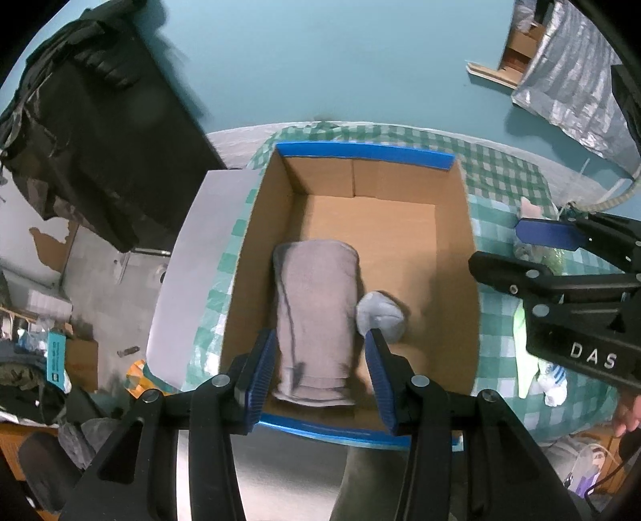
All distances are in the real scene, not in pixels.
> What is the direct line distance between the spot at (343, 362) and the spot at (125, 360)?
Straight line: 60.2 inches.
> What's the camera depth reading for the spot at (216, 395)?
The depth is 2.7 inches.
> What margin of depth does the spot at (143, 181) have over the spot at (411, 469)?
About 22.8 inches.
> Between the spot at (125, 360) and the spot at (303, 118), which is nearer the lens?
The spot at (303, 118) is closest.
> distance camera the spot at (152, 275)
Approximately 47.3 inches.
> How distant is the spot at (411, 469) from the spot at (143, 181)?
35.6 inches or so.
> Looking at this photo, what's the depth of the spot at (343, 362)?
9.6 inches, roughly.
